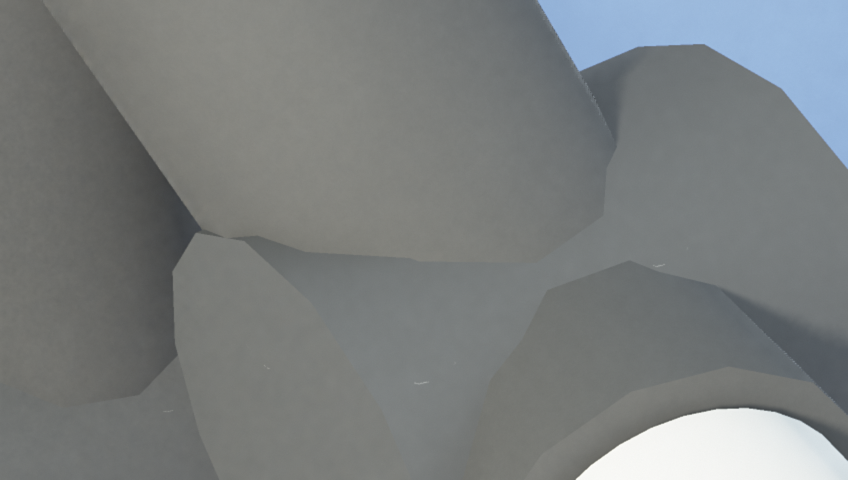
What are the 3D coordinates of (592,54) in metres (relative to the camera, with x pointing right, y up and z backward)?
(0.252, 0.278, -2.676)

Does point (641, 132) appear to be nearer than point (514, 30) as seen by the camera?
No

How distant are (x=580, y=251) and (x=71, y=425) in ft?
0.452

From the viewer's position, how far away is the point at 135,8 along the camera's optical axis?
300 millimetres

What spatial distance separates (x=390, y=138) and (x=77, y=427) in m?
0.132

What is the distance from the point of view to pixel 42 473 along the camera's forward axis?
39.6cm

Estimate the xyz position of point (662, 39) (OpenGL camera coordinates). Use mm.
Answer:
(360, 303, -2703)

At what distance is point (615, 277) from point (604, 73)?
0.066 meters

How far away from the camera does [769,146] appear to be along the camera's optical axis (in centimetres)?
34.5

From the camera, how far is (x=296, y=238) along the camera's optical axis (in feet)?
1.037

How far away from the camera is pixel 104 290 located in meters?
0.383

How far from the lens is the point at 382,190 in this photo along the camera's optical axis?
309 millimetres

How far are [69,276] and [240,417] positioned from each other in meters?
0.050

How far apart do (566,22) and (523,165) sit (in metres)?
2.467

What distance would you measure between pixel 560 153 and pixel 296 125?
5.0cm

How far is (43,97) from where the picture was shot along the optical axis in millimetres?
346

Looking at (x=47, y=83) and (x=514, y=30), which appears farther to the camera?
(x=47, y=83)

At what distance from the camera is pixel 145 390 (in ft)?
1.339

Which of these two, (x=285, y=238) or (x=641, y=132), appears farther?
(x=641, y=132)

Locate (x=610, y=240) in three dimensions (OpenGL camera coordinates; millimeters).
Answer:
(34, 0, -325)

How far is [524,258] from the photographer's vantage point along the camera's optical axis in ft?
1.045
